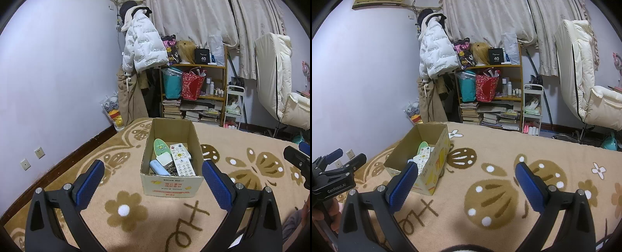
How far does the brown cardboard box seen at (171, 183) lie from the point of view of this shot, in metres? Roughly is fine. about 0.24 meters
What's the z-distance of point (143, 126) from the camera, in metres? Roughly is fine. about 0.66 meters
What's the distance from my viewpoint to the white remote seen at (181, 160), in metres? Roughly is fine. about 0.31 meters
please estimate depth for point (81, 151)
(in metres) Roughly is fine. about 1.09 meters
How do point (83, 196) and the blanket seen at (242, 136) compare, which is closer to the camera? point (83, 196)
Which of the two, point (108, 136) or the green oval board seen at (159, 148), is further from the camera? point (108, 136)
